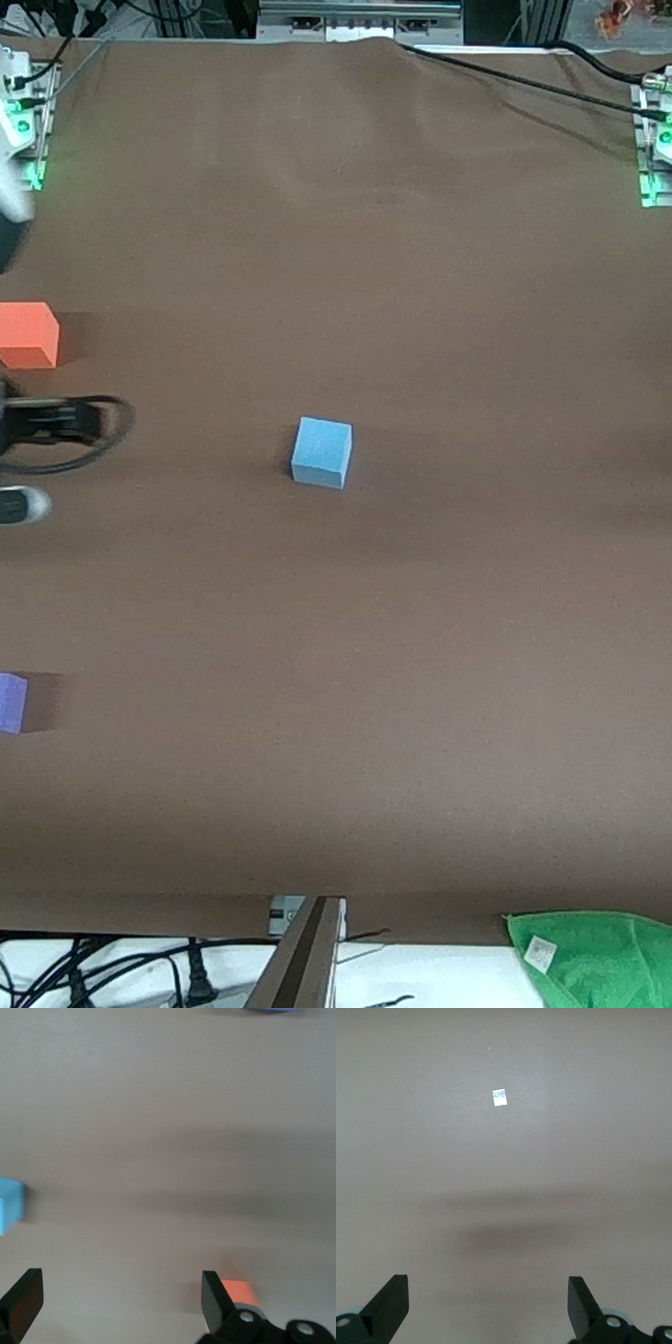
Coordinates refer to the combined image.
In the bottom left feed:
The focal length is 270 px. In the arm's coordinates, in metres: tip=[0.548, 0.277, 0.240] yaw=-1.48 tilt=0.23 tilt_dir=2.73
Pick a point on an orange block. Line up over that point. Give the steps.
Orange block: pixel (240, 1291)
Where the gripper would land: (151, 1165)
Offset right in the picture ≈ 0.142 m
Offset up in the picture ≈ -0.200 m
Picture right, in the arm's axes = (cos(yaw), sin(yaw)) = (cos(-1.48), sin(-1.48)) = (0.091, -0.996)
Picture up, in the arm's axes = (-sin(yaw), cos(yaw)) = (0.996, 0.091)
Move = offset right × picture right + offset up × picture up = 0.142 × (0.091, -0.996) + (-0.200) × (0.996, 0.091) = (-0.186, -0.160) m
Goal = tip + move = (0.548, 0.277) + (-0.186, -0.160) = (0.362, 0.117) m
Length of the move = √((-0.186)² + (-0.160)²) = 0.245 m
Already lined up (within 0.02 m)? 0.245 ≥ 0.02, so no
